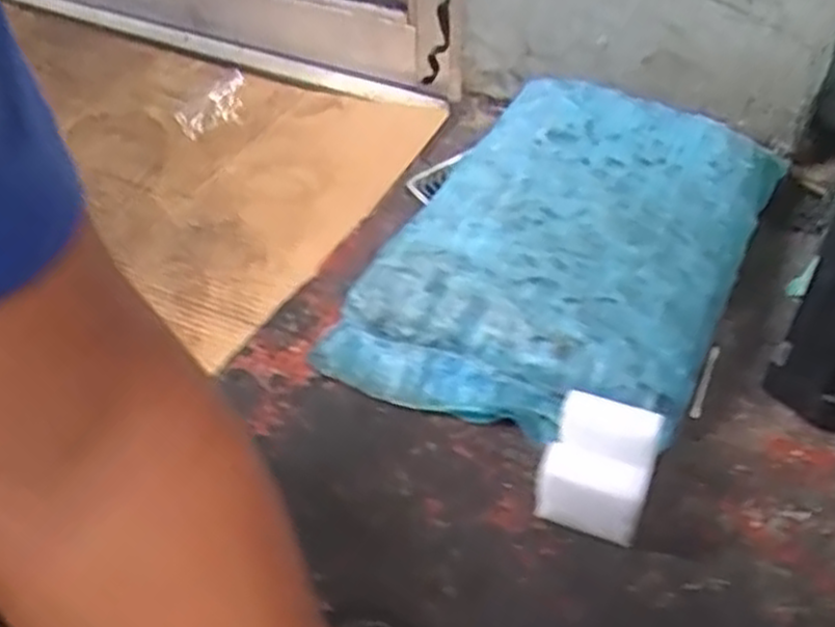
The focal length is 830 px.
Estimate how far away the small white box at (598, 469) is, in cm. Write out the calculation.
Opposite edges: (616, 401), (576, 530)
Real size ≈ 9.0 cm
Size in pixels = √((616 − 576)² + (530 − 401)²) = 135 px
Distance from the camera = focal length × real size / size in pixels = 830 × 9.0 / 135 = 55.3 cm
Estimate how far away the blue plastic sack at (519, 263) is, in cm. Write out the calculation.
Opposite edges: (612, 88), (473, 421)
Real size ≈ 31.1 cm
Size in pixels = √((612 − 473)² + (421 − 88)²) = 361 px
Distance from the camera = focal length × real size / size in pixels = 830 × 31.1 / 361 = 71.5 cm
